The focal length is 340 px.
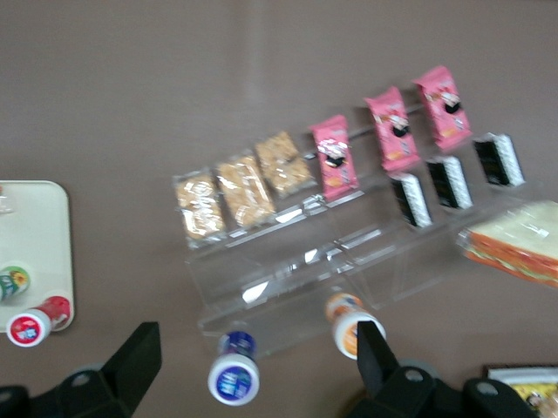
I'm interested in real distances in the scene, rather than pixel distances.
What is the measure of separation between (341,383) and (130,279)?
442mm

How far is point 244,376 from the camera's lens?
1.266ft

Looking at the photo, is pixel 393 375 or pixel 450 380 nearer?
pixel 393 375

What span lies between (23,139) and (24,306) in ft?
0.965

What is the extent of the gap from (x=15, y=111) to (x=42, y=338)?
0.378m

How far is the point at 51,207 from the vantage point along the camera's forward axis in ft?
1.896

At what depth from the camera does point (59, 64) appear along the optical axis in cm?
55.9

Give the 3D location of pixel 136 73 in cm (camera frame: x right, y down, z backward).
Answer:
(-24.9, -23.2, -56.8)

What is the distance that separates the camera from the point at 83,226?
23.11 inches

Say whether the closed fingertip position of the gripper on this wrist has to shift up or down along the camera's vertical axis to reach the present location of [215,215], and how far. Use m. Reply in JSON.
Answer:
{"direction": "up", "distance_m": 0.044}

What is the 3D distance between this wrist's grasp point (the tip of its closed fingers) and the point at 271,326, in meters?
0.497

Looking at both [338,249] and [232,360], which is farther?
[338,249]

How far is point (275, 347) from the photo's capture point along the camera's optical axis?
2.055ft

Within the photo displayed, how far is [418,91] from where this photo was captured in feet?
1.951

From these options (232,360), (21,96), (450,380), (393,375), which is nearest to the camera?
(393,375)

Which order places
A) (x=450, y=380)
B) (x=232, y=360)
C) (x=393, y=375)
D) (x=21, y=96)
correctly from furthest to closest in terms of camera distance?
(x=450, y=380)
(x=21, y=96)
(x=232, y=360)
(x=393, y=375)

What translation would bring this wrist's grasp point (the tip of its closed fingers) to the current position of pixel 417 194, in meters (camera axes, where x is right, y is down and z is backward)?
(0.197, -0.074, -0.313)

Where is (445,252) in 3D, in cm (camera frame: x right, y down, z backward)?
(30.3, 8.0, -62.4)

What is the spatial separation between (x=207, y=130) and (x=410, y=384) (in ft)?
1.811

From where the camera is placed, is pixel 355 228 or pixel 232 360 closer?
pixel 232 360

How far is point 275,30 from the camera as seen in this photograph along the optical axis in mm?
575

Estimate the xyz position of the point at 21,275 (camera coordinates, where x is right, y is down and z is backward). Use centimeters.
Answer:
(-45.5, 11.5, -57.8)

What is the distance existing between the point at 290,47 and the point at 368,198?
300mm

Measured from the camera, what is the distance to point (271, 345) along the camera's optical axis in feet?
2.053

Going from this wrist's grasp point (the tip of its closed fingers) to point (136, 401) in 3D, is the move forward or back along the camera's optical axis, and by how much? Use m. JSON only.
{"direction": "back", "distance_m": 0.038}

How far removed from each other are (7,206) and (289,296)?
1.696ft

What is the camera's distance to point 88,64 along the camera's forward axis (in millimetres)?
562
